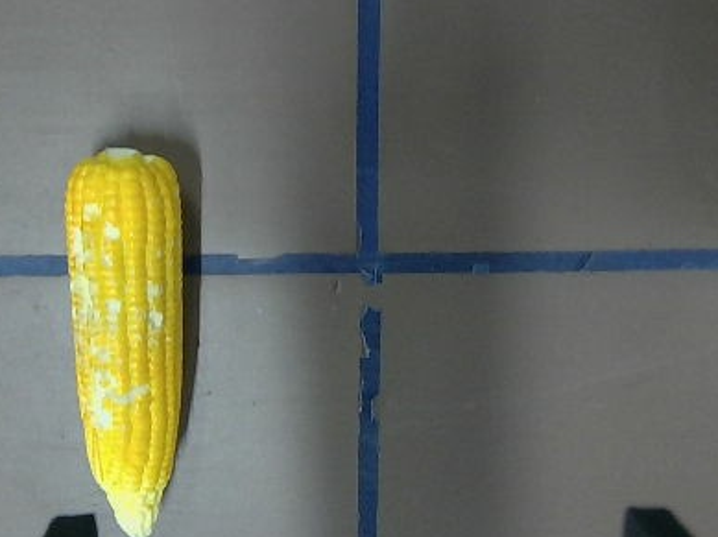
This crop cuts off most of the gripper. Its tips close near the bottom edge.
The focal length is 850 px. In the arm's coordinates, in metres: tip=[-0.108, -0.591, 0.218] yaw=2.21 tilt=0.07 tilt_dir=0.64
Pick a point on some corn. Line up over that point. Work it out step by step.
Corn: at (120, 192)
Spot straight below the gripper: (315, 270)
Gap right in the picture ≈ -0.076 m
Gap up in the picture ≈ 0.040 m
Picture right, in the arm's axes = (cos(yaw), sin(yaw)) = (cos(2.21), sin(2.21)) = (-0.597, 0.803)
Picture up, in the arm's axes = (-sin(yaw), cos(yaw)) = (-0.803, -0.597)
Move = gap right × picture right + gap up × picture up = -0.076 × (-0.597, 0.803) + 0.040 × (-0.803, -0.597) = (0.013, -0.085) m
New position = tip + move = (-0.108, -0.591) + (0.013, -0.085) = (-0.095, -0.676) m
Distance to move = √(0.013² + (-0.085)²) = 0.086 m
Lined up before the move (within 0.02 m)? 0.086 ≥ 0.02, so no
